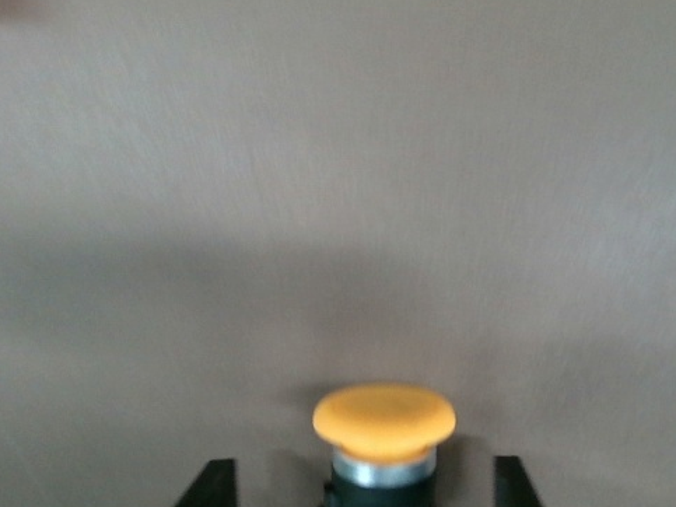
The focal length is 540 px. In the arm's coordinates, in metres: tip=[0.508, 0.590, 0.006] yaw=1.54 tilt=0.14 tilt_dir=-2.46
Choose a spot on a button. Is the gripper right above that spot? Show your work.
Button: at (382, 418)
Spot straight below the gripper: (365, 475)
Offset right in the image ≈ 0.008 m
Offset up in the image ≈ 0.023 m
Image right, in the arm's axes = (cos(yaw), sin(yaw)) = (cos(1.54), sin(1.54)) = (0.031, 1.000)
Image up, in the arm's axes = (-sin(yaw), cos(yaw)) = (-1.000, 0.031)
Move = offset right · image right + offset up · image up = 0.008 · (0.031, 1.000) + 0.023 · (-1.000, 0.031) = (-0.023, 0.009) m
Target = tip + move = (0.508, 0.590) + (-0.023, 0.009) = (0.485, 0.599) m
Length of the move = √((-0.023)² + 0.009²) = 0.025 m
Lined up (within 0.02 m)? 0.025 ≥ 0.02, so no
